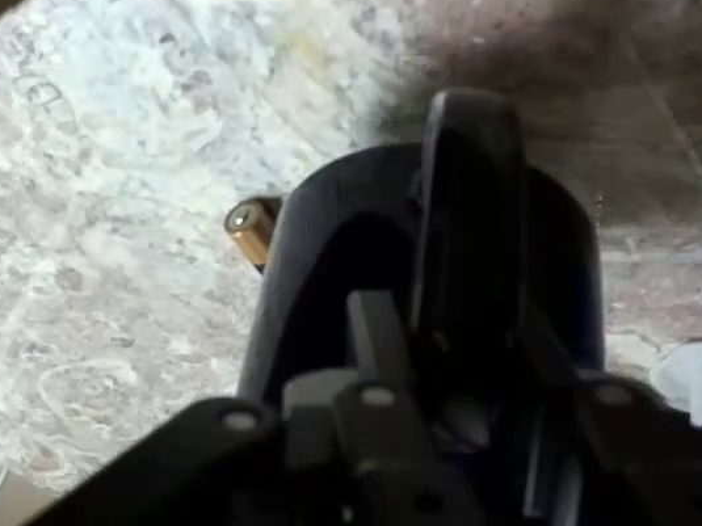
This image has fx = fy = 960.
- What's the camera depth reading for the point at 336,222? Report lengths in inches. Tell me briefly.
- 8.7 inches or so.
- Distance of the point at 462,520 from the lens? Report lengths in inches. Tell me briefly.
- It's 3.8 inches away.
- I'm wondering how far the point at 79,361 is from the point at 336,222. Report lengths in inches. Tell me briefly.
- Close to 8.9 inches.
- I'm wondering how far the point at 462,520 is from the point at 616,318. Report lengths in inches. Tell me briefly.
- Roughly 8.9 inches.
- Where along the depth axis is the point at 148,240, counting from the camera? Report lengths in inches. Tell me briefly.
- 12.9 inches from the camera.
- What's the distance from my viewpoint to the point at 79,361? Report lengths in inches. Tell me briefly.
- 16.1 inches.
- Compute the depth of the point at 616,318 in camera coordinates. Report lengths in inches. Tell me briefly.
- Depth: 12.2 inches.
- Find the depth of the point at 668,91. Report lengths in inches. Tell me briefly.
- 9.3 inches, roughly.
